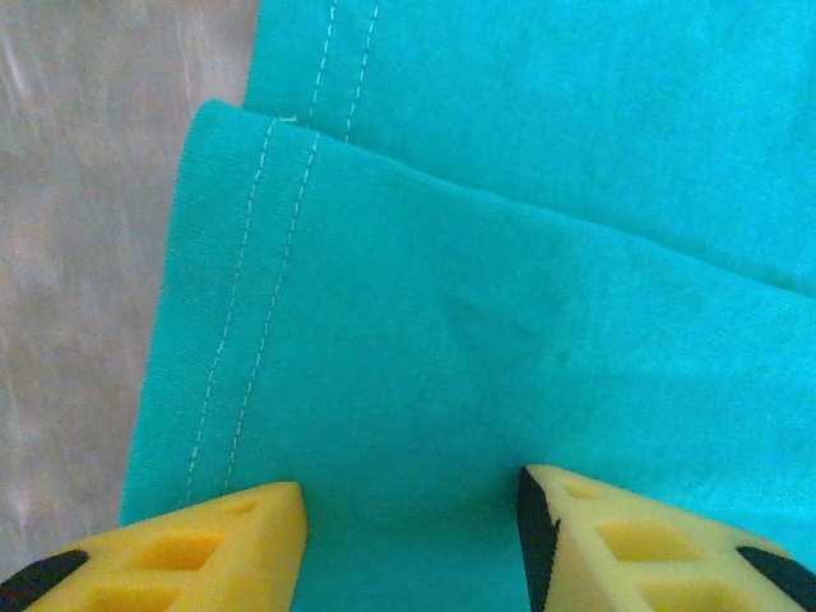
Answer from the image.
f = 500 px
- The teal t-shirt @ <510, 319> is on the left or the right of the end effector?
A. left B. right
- B
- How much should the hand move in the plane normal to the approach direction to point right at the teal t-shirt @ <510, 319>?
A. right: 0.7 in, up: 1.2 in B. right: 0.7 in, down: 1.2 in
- A
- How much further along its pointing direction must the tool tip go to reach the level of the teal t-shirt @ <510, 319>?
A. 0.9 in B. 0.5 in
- B
